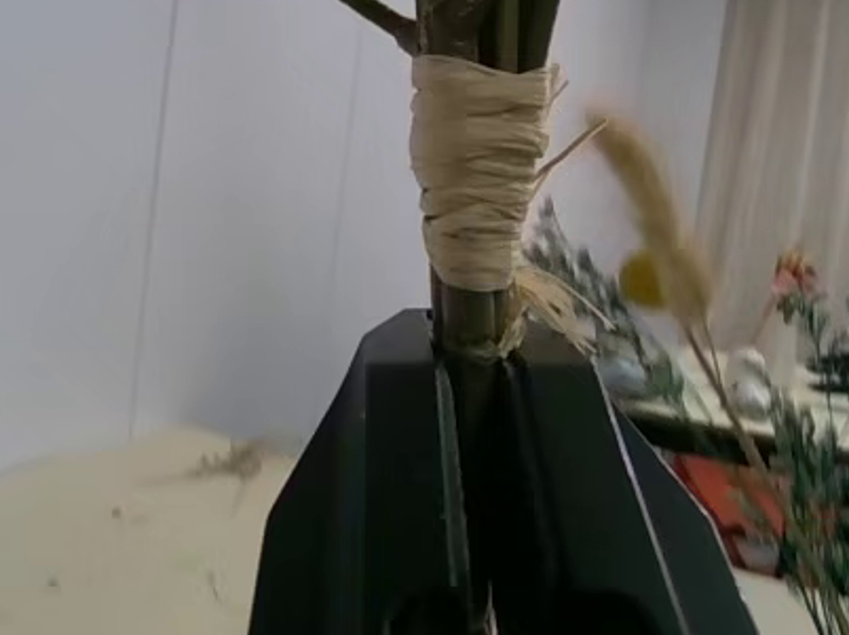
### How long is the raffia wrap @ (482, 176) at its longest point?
2.0 centimeters

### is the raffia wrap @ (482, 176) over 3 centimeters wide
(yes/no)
no

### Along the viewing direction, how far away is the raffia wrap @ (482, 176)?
7.6 centimeters

